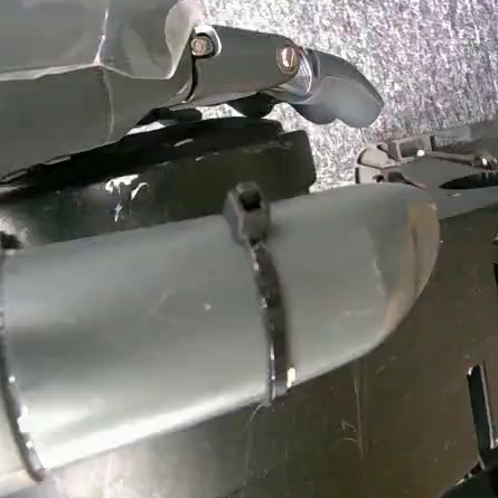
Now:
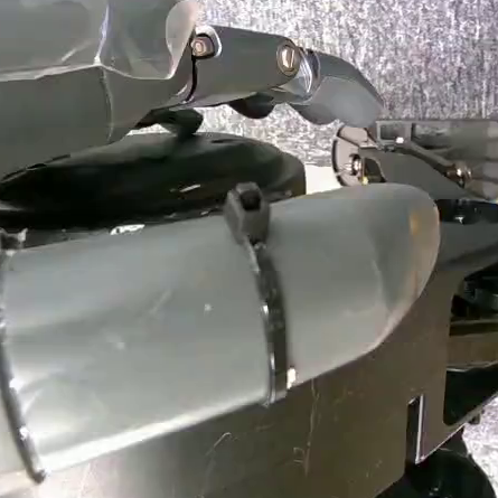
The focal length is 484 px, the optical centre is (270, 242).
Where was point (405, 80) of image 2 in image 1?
[415, 96]
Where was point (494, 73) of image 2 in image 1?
out of view
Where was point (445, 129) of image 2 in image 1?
[466, 135]
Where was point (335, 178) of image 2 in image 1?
hidden
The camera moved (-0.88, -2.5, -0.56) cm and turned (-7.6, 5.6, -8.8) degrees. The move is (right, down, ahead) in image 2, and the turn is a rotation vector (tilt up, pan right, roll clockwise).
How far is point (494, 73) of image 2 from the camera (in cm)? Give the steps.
In image 1: out of view, so can't triangulate
Estimated depth ≈ 40.8 cm
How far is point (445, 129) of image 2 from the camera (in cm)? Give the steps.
In image 1: (466, 135)
Lens distortion: small
Without the rotation = (466, 135) rotated by (7.6, -5.6, 8.8) degrees = (437, 99)
Disparity in y = 99 - 129 = -30 px
Pixels from centre = 99 - 242 = -143 px
Depth = (focal length * move down - pixels from centre * move ahead) / disparity = (484 * (-2.5) - (-143) * (-0.56)) / (-30) = (-1210 - 80.08) / (-30) = -1290.08 / (-30) = 43.0 cm
